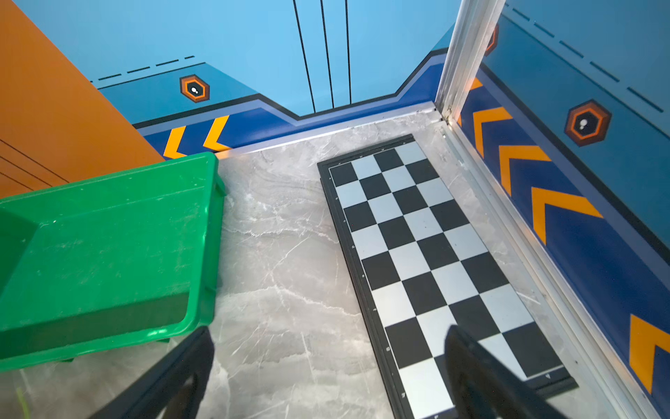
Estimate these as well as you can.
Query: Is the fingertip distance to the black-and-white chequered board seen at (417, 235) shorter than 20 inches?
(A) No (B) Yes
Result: B
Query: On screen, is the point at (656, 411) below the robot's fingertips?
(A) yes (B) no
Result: A
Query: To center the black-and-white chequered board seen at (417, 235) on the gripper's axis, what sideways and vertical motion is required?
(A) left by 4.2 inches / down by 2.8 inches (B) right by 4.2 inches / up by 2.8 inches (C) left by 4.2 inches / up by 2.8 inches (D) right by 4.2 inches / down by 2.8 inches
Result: D
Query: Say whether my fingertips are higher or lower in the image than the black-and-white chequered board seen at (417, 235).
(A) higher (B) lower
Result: B
